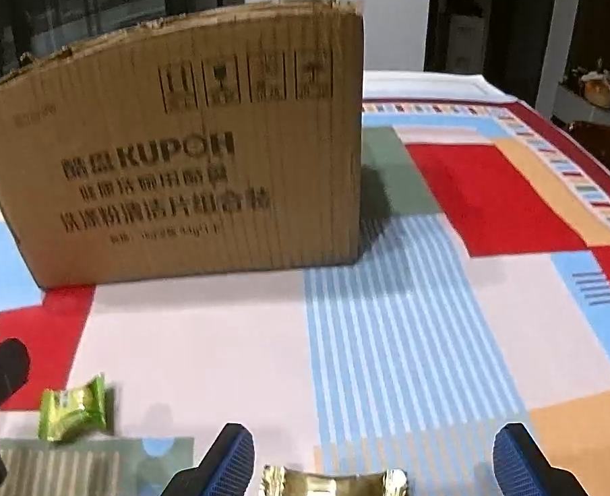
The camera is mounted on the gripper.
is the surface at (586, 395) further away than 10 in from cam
no
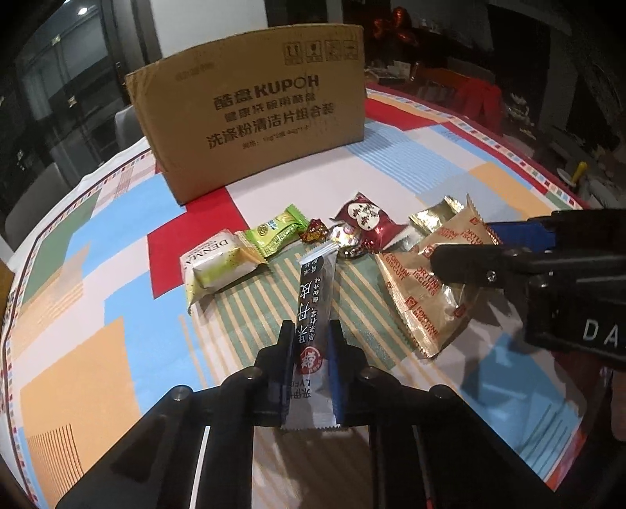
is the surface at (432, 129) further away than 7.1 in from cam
yes
